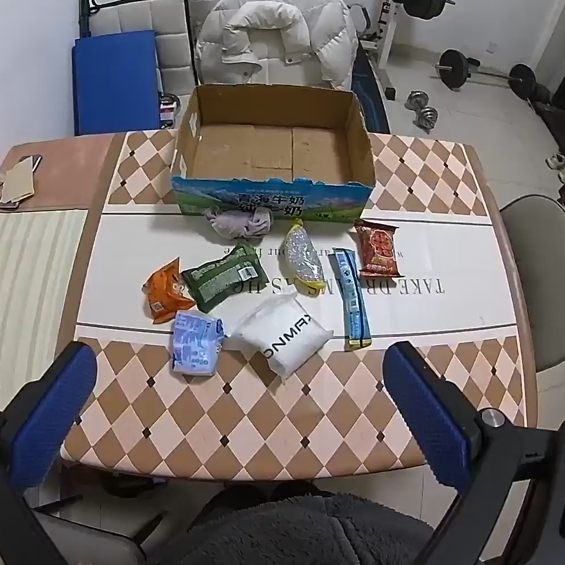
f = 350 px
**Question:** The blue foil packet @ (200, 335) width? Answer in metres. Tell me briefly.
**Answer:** For the blue foil packet @ (200, 335), the width is 0.072 metres.

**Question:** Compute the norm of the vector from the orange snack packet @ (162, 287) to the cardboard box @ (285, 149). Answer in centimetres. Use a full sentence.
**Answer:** Taking depth into account, the orange snack packet @ (162, 287) and the cardboard box @ (285, 149) are 37.7 centimetres apart.

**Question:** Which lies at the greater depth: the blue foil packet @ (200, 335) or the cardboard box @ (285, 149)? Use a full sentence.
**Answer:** For the blue foil packet @ (200, 335) versus the cardboard box @ (285, 149), the deeper object is the cardboard box.

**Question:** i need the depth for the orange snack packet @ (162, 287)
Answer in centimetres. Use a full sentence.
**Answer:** Looking through the camera, the orange snack packet @ (162, 287) is about 51.6 centimetres away.

